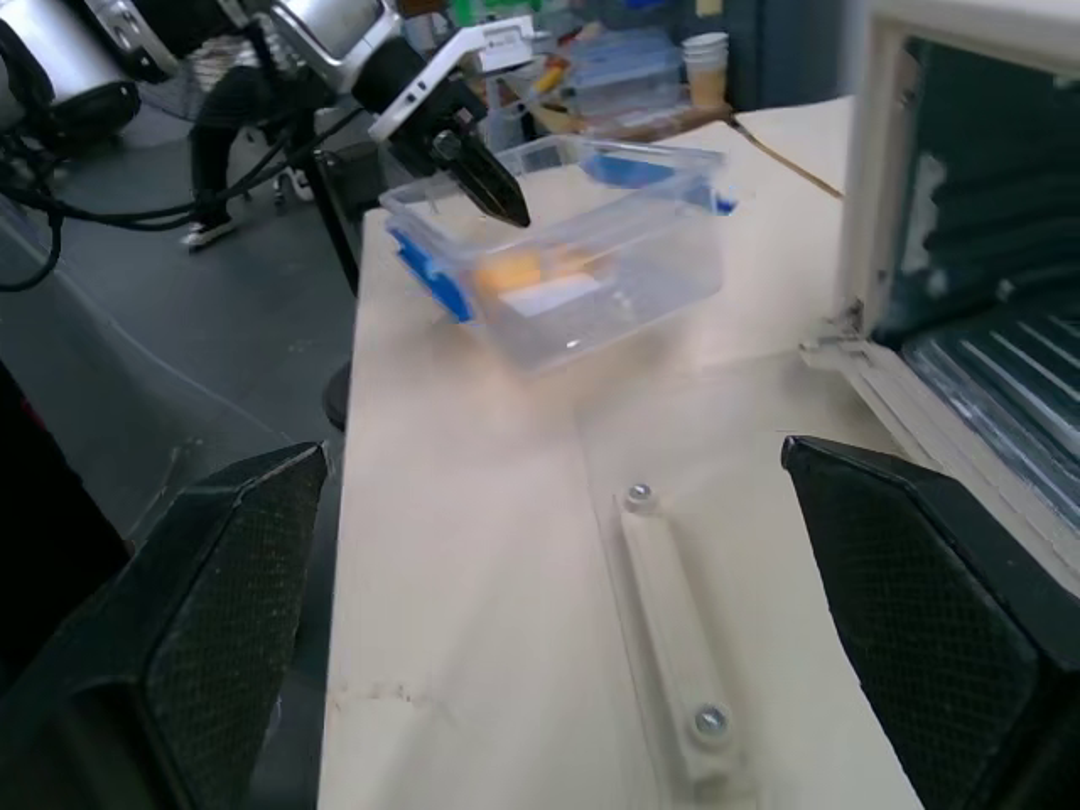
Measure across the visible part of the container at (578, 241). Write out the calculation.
True size ≈ 16.5 cm
Edge pixels: (430, 292), (713, 196)
Size in the image = √((713 − 430)² + (292 − 196)²) = 299 px
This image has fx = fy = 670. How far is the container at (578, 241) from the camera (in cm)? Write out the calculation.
Depth = focal length × true size ÷ size in the image = 670 × 16.5 ÷ 299 = 37.0 cm
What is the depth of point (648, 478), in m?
0.323
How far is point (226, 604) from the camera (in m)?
0.068
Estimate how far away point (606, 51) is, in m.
1.214
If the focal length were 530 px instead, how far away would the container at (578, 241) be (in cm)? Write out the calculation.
Depth = focal length × true size ÷ size in the image = 530 × 16.5 ÷ 299 = 29.2 cm
